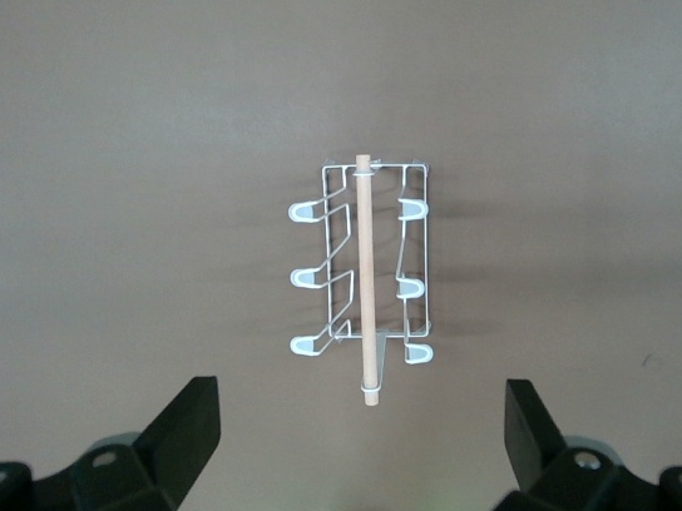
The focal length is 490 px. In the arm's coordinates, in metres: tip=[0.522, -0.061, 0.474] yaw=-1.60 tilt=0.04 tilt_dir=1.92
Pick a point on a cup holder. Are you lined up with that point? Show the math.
Cup holder: pixel (367, 282)
Spot straight below the gripper: (398, 234)
Offset right in the picture ≈ -0.025 m
Offset up in the picture ≈ -0.024 m
Picture right, in the arm's axes = (cos(yaw), sin(yaw)) = (cos(-1.60), sin(-1.60)) = (-0.029, -1.000)
Picture up, in the arm's axes = (-sin(yaw), cos(yaw)) = (1.000, -0.029)
Move = offset right × picture right + offset up × picture up = -0.025 × (-0.029, -1.000) + (-0.024) × (1.000, -0.029) = (-0.023, 0.026) m
Goal = tip + move = (0.522, -0.061) + (-0.023, 0.026) = (0.499, -0.035) m
Length of the move = √((-0.023)² + 0.026²) = 0.035 m
Lined up (within 0.02 m)? 0.035 ≥ 0.02, so no
